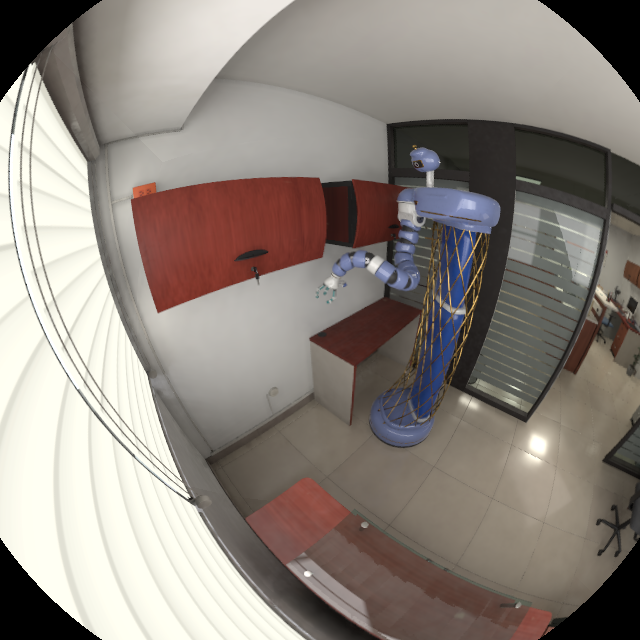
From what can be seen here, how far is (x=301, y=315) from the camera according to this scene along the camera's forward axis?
1714mm

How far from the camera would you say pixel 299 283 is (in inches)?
62.80

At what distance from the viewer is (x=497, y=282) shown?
1506 millimetres

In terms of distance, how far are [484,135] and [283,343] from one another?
2279 millimetres

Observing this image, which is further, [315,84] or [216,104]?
[315,84]

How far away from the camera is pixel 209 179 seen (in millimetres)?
927

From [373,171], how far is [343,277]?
99.2 cm

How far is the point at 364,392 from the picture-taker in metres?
2.24

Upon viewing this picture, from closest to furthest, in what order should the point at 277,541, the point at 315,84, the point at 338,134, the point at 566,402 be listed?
the point at 277,541 → the point at 315,84 → the point at 338,134 → the point at 566,402

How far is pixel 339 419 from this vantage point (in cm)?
197.1

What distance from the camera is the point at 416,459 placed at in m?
1.53

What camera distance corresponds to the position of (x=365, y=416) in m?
1.98

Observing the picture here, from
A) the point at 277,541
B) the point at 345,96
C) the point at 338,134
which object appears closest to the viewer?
the point at 277,541

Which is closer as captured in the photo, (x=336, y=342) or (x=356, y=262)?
(x=356, y=262)

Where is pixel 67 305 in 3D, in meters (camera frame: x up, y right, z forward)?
(0.030, -0.515, 0.273)

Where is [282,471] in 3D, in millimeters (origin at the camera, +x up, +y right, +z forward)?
(-1170, -290, 1526)

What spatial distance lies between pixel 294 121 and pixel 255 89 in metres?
0.33

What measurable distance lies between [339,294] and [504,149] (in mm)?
1853

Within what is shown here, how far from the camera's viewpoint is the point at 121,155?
0.57 metres

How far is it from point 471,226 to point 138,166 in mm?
1560

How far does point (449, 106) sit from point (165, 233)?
6.231ft

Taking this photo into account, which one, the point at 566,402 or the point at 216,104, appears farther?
the point at 566,402

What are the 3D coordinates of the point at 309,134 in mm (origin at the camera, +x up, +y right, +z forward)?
(1203, -68, 1180)
